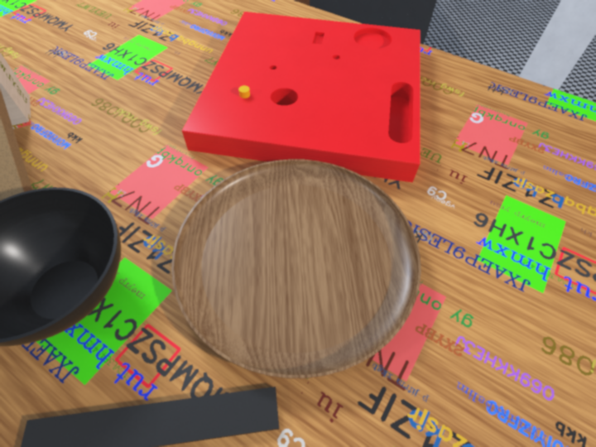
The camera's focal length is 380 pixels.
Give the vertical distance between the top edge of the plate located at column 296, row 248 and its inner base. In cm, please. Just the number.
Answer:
1.2
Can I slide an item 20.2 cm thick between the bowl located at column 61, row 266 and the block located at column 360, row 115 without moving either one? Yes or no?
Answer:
No
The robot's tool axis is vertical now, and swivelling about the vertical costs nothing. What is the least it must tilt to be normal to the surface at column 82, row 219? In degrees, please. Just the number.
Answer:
58
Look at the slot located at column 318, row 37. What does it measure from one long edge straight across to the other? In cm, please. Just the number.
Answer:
1.1
